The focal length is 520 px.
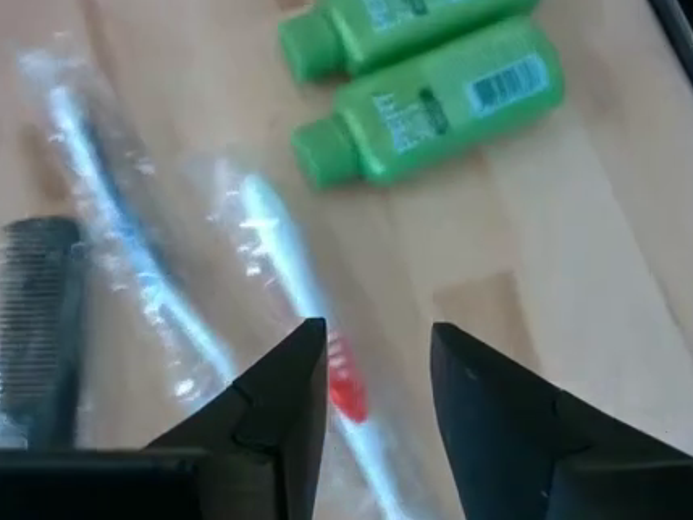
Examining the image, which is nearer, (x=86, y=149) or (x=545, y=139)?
(x=86, y=149)

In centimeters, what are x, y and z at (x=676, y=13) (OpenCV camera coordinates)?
(14.4, -10.8, 23.2)

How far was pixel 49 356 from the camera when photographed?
18.4cm

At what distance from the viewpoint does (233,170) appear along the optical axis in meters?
0.21

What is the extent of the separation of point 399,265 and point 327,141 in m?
0.06

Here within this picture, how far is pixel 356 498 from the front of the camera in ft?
0.60

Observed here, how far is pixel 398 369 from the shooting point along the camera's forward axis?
19.5 centimetres

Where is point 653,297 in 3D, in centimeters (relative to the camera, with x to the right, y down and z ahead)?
(12.2, 1.5, 21.1)

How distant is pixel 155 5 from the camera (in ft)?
0.74

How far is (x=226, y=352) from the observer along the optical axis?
0.19 metres

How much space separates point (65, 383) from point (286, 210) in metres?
0.10

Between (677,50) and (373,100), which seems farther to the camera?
(677,50)

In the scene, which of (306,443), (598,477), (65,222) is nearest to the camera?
(598,477)

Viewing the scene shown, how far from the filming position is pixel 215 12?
22.8 centimetres

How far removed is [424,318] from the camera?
0.20 meters

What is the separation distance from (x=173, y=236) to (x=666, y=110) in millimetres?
219

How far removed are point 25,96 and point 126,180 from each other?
5.8 cm

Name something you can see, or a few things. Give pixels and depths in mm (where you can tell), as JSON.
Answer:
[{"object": "wrapped blue toothbrush", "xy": [112, 210], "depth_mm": 199}, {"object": "red handle", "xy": [333, 391]}, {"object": "black comb", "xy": [39, 331], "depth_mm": 186}]
